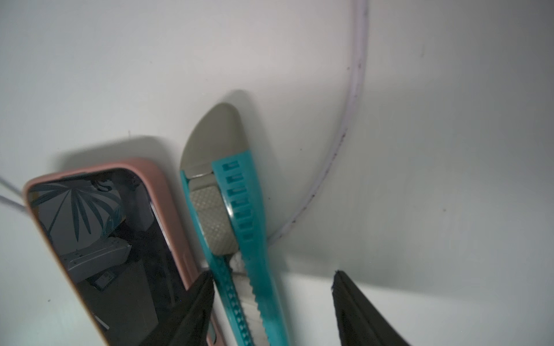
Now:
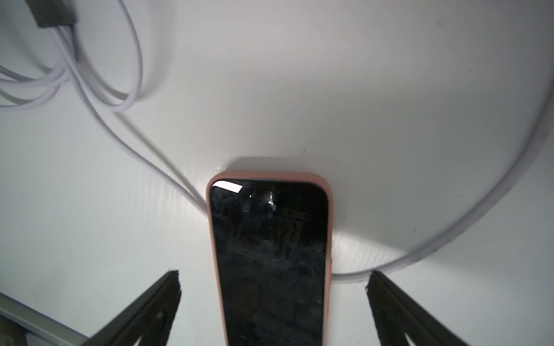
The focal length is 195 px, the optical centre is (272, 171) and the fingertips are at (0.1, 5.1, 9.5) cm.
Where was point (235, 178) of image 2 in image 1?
[47, 180]
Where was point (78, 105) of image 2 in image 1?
out of view
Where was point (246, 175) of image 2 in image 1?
[57, 175]
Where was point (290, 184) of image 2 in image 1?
[102, 174]
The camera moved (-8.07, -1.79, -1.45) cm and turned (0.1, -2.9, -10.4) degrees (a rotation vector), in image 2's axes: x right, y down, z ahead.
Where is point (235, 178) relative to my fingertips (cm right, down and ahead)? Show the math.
In image 1: (47, 180)
Lens distortion: small
With the camera's turn undone = (47, 180) rotated by (-0.1, 2.9, 10.4) degrees = (71, 142)
Disparity in x = 71 - 235 = -164 px
Pixels from centre = 71 - 272 = -201 px
Depth = (focal length · move right - pixels from centre · move ahead) / disparity = (195 · (-8.07) - (-201) · (-1.45)) / (-164) = (-1573.65 - 291.45) / (-164) = -1865.1 / (-164) = 11.4 cm
Right of the camera = (x - centre x) · depth / focal length = (235 - 272) · 11.4 / 195 = -2.2 cm
Down from the camera = (y - centre y) · depth / focal length = (178 - 171) · 11.4 / 195 = 0.4 cm
Offset = (right, down, depth) - fingertips = (-2.2, 0.4, 11.4) - (0.1, 5.1, 9.5) = (-2.3, -4.7, 1.9) cm
Would the fingertips close on that exact spot? no
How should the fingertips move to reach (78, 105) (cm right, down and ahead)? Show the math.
In image 1: out of view, so can't triangulate
Depth ≈ 13.9 cm
Right of the camera ≈ -13.9 cm
Down from the camera ≈ -4.4 cm
Offset = (right, down, depth) - fingertips = (-13.9, -4.4, 13.9) - (0.1, 5.1, 9.5) = (-14.0, -9.5, 4.4) cm
Would the fingertips close on that exact spot? no
